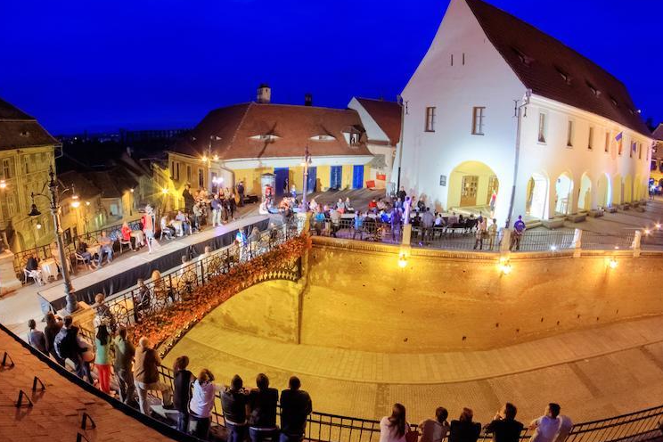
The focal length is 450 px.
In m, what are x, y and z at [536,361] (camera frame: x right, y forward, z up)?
(8.25, 18.90, -5.64)

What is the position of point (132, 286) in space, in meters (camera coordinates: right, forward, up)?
(-5.90, 13.02, -1.93)

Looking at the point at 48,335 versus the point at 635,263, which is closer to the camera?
the point at 48,335

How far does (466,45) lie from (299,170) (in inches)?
536

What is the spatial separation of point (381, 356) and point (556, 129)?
14.7m

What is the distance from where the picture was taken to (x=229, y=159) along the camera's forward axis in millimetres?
28069

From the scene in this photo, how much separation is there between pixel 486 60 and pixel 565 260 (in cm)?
1027

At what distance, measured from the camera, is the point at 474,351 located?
1944 centimetres

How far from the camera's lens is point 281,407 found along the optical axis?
6.55 m

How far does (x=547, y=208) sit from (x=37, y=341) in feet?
74.0

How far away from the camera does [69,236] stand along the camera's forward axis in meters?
19.9

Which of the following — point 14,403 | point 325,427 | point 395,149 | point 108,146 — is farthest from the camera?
point 108,146

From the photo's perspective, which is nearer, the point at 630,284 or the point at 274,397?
the point at 274,397

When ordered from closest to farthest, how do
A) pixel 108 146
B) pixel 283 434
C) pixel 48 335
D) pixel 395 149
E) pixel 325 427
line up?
1. pixel 283 434
2. pixel 48 335
3. pixel 325 427
4. pixel 395 149
5. pixel 108 146

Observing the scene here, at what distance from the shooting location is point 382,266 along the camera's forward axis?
1831 centimetres

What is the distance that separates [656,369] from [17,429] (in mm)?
22427

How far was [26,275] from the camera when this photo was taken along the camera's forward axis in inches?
521

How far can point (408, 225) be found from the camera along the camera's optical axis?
1757 centimetres

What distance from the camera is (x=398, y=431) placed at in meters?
6.65

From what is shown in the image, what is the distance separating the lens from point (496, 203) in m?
22.8

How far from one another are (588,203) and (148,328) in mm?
26045

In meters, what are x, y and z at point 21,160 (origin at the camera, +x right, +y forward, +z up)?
(-21.94, 30.40, 4.27)

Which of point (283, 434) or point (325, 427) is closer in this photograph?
point (283, 434)
